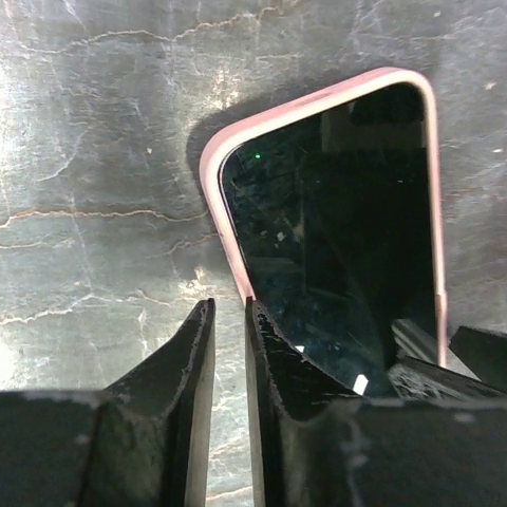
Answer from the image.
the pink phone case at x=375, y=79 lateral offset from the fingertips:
right: 4.5 cm
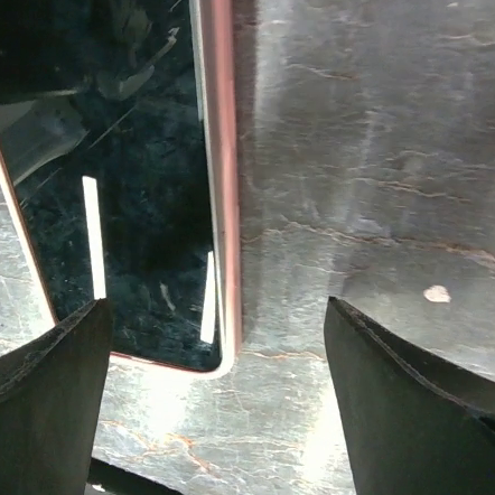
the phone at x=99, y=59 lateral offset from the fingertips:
left: 3.1 cm
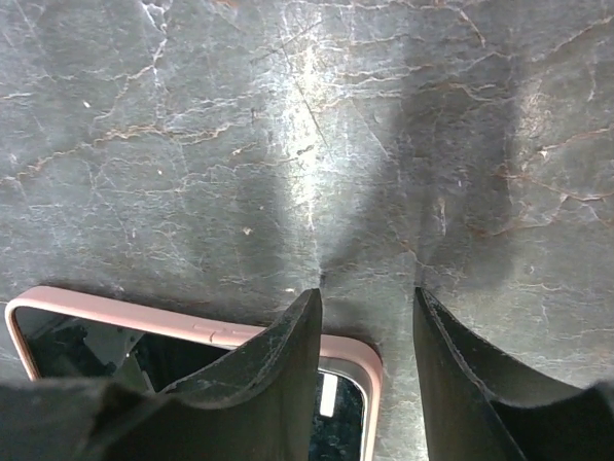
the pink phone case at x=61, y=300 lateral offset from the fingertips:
left: 12.0 cm
